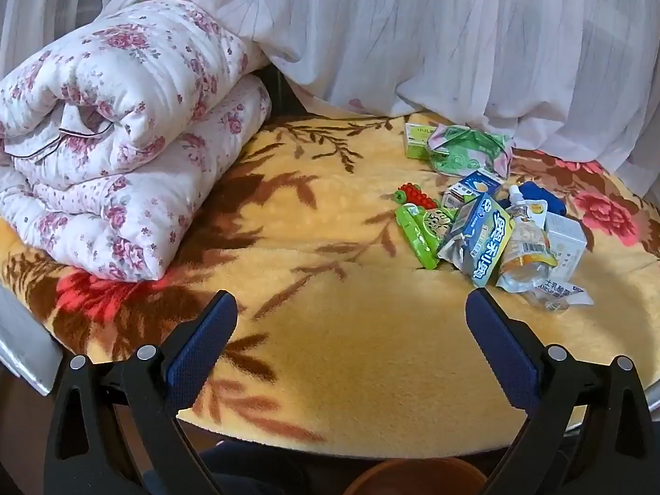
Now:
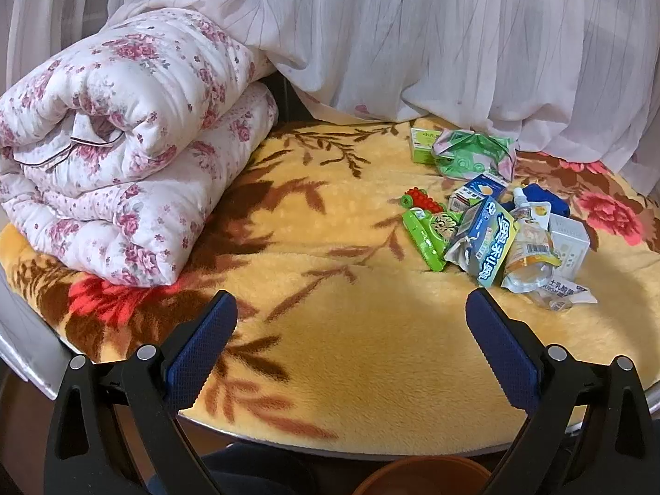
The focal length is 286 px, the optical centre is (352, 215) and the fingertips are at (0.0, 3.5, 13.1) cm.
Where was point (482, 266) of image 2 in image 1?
[477, 264]
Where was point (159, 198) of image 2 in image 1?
[146, 191]
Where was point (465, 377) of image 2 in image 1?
[457, 380]
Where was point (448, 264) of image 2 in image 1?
[441, 262]
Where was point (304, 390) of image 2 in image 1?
[292, 391]
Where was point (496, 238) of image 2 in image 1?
[491, 236]
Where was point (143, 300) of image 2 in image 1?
[129, 295]
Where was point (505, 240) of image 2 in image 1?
[500, 238]
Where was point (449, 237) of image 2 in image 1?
[442, 235]
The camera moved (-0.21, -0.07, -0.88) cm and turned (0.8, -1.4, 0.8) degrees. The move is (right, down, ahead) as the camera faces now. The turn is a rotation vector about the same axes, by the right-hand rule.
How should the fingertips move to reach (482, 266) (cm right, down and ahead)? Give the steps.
Match in image 1: (477, 264)
Lens distortion: small
Without the rotation = (477, 264) rotated by (-0.8, 1.4, -0.8) degrees = (486, 267)
Disparity in x = 486 − 482 = 4 px, too small to triangulate
Depth by eye ≈ 26.2 cm
Right of the camera ≈ 13.1 cm
Down from the camera ≈ 5.1 cm
From the fingertips = (right, down, depth) − fingertips = (13.1, 5.1, 26.2) − (0.0, 3.5, 13.1) = (13.1, 1.6, 13.1) cm
If I closed now, would that point be between the fingertips? no
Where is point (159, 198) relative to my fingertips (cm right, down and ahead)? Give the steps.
Match in image 1: (146, 191)
Lens distortion: too large to triangulate
Depth by eye ≈ 26.9 cm
Right of the camera ≈ -21.8 cm
Down from the camera ≈ -1.9 cm
From the fingertips = (right, down, depth) − fingertips = (-21.8, -1.9, 26.9) − (0.0, 3.5, 13.1) = (-21.8, -5.4, 13.8) cm
If I closed now, would that point be between the fingertips? no
